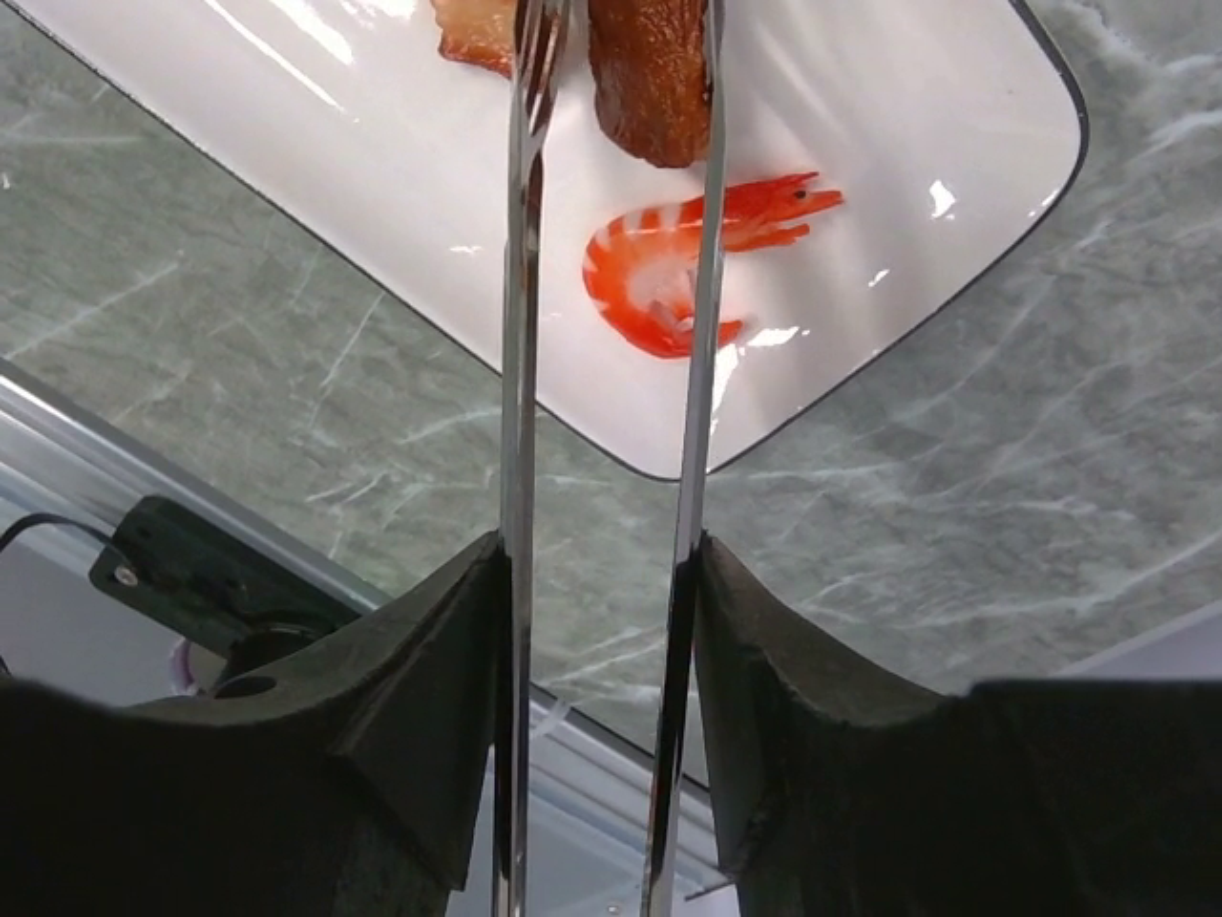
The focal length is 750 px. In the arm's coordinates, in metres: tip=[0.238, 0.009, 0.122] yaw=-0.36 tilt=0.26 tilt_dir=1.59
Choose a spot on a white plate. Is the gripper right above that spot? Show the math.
White plate: pixel (936, 109)
Going straight down, the gripper lands at: (641, 330)
Offset right in the image: about 0.070 m
Offset up in the image: about 0.064 m
Image right, in the arm's axes = (cos(yaw), sin(yaw)) = (cos(-0.36), sin(-0.36)) = (0.936, -0.352)
Image up, in the arm's axes = (-sin(yaw), cos(yaw)) = (0.352, 0.936)
Move = offset right * image right + offset up * image up = 0.070 * (0.936, -0.352) + 0.064 * (0.352, 0.936) = (0.088, 0.035) m
New position = tip + move = (0.238, 0.009) + (0.088, 0.035) = (0.326, 0.044) m
Length of the move = sqrt(0.088^2 + 0.035^2) = 0.095 m
Lined up (within 0.02 m)? 0.095 >= 0.02, so no
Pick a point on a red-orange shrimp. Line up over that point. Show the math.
Red-orange shrimp: pixel (642, 256)
Going straight down, the gripper lands at: (641, 330)
Offset right in the image: about 0.000 m
Offset up in the image: about 0.023 m
Image right, in the arm's axes = (cos(yaw), sin(yaw)) = (cos(-0.36), sin(-0.36)) = (0.936, -0.352)
Image up, in the arm's axes = (-sin(yaw), cos(yaw)) = (0.352, 0.936)
Move = offset right * image right + offset up * image up = 0.000 * (0.936, -0.352) + 0.023 * (0.352, 0.936) = (0.008, 0.022) m
New position = tip + move = (0.238, 0.009) + (0.008, 0.022) = (0.246, 0.031) m
Length of the move = sqrt(0.008^2 + 0.022^2) = 0.023 m
Lined up already (within 0.02 m)? 0.023 >= 0.02, so no
